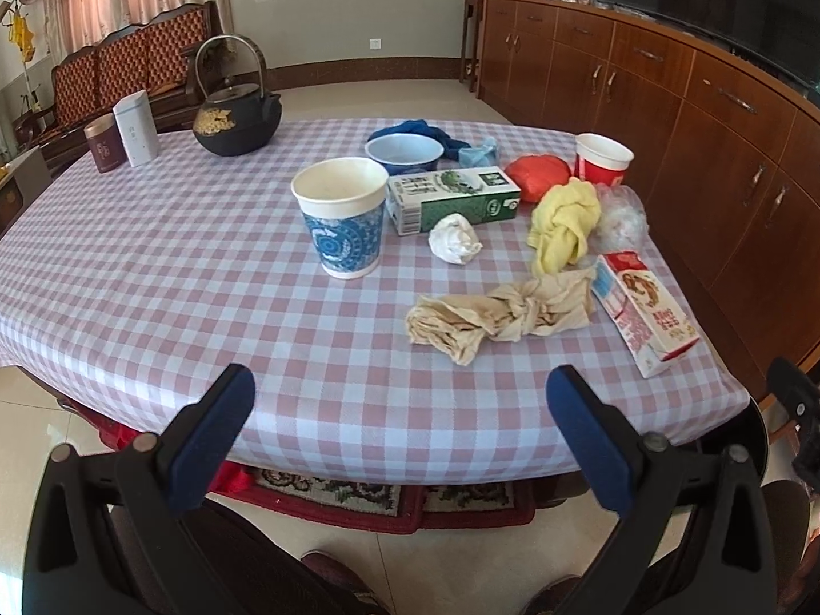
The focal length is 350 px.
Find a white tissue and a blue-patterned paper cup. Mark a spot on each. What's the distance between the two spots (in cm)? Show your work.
White tissue: at (452, 237), depth ≈ 28.4 cm
Blue-patterned paper cup: at (354, 230), depth ≈ 25.8 cm
Difference in the image plane ≈ 7.8 cm
Depth difference = 28.4 − 25.8 = 2.6 cm
Straight-line distance = √(difference in the image plane² + depth difference²) = √(7.8² + 2.6²) = 8.2 cm
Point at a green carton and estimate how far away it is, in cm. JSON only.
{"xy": [481, 193], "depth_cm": 32.7}
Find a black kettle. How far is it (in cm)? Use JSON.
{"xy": [236, 121], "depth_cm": 43.2}
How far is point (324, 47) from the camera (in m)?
2.172
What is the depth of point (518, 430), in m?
0.198
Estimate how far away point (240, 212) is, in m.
0.372
